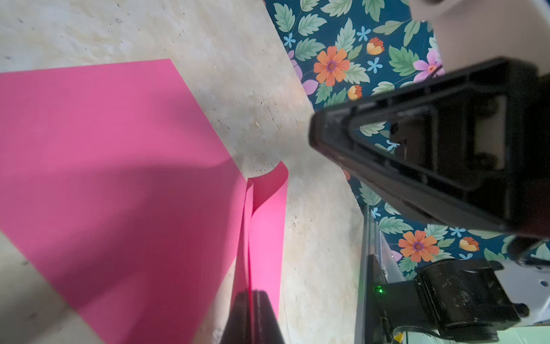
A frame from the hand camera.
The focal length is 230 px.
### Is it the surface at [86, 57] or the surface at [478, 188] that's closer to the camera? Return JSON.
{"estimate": "surface at [478, 188]"}

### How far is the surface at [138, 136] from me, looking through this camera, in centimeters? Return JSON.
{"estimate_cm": 13.1}

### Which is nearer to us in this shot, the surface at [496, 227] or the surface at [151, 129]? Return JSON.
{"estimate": "surface at [496, 227]"}

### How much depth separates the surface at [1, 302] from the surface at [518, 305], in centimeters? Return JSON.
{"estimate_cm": 21.7}

